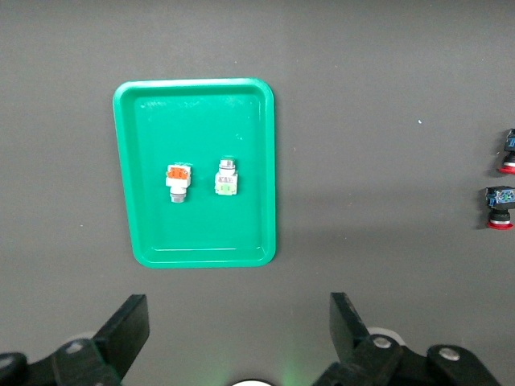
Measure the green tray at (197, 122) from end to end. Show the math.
Real span ≈ 33.0 cm
Edge pixels: (193, 80), (198, 267)
Span in the image = √((198 − 193)² + (267 − 80)²) = 187 px
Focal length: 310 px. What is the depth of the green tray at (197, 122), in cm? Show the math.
Distance = focal length × real span ÷ span in the image = 310 × 33.0 ÷ 187 = 54.7 cm
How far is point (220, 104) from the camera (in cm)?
53.3
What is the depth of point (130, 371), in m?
0.68
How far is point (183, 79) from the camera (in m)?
0.53
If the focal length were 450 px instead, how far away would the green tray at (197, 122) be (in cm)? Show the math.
Distance = focal length × real span ÷ span in the image = 450 × 33.0 ÷ 187 = 79.4 cm
